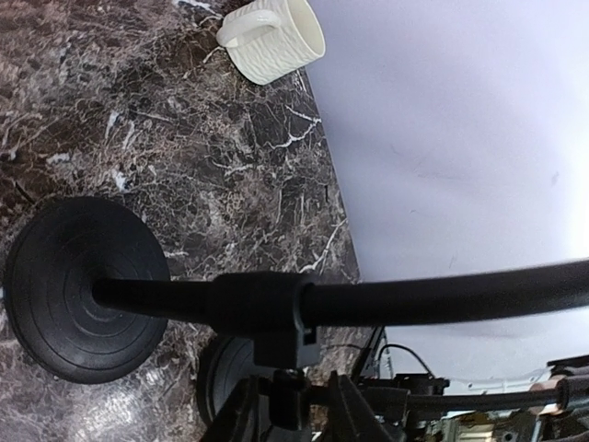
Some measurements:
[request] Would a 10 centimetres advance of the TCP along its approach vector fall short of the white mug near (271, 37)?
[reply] Yes.
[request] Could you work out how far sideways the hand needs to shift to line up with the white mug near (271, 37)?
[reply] 2.0 centimetres left.
